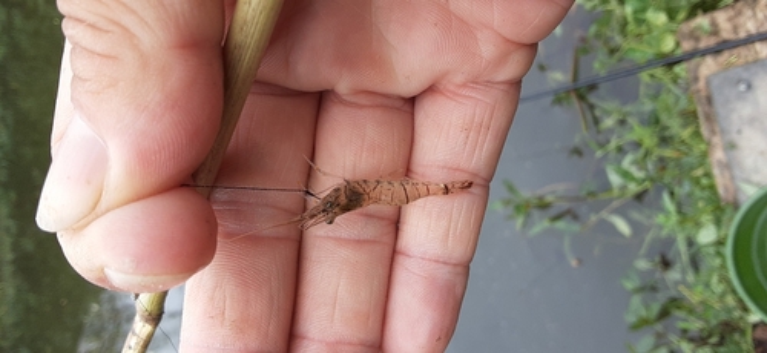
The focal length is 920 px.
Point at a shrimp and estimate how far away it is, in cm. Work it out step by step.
Position in the image: (373, 195)
Edge pixels: (292, 221), (471, 181)
Apparent span = sqrt((471 - 292)^2 + (221 - 181)^2) = 183 px
True span ≈ 3.6 cm
Depth = focal length * true span / apparent span = 920 * 3.6 / 183 = 18.1 cm
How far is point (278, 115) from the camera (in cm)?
17.8
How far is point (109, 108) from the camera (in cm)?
13.9
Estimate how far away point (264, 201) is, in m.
0.17
